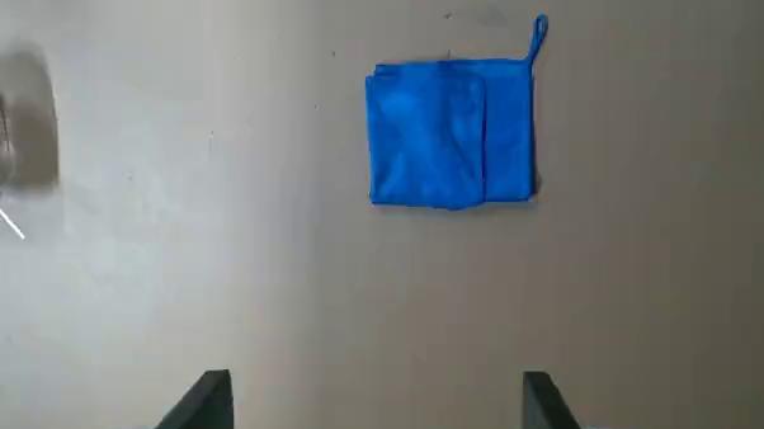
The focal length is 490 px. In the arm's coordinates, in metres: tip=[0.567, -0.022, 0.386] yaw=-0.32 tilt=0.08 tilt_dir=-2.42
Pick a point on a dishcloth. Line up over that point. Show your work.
Dishcloth: at (453, 133)
Spot straight below the gripper: (415, 191)
Offset right in the image ≈ 0.040 m
Offset up in the image ≈ 0.060 m
Image right, in the arm's axes = (cos(yaw), sin(yaw)) = (cos(-0.32), sin(-0.32)) = (0.949, -0.315)
Image up, in the arm's axes = (-sin(yaw), cos(yaw)) = (0.315, 0.949)
Move = offset right * image right + offset up * image up = 0.040 * (0.949, -0.315) + 0.060 * (0.315, 0.949) = (0.057, 0.044) m
New position = tip + move = (0.567, -0.022) + (0.057, 0.044) = (0.624, 0.022) m
Length of the move = sqrt(0.057^2 + 0.044^2) = 0.072 m
Already lined up (within 0.02 m)? 0.072 >= 0.02, so no
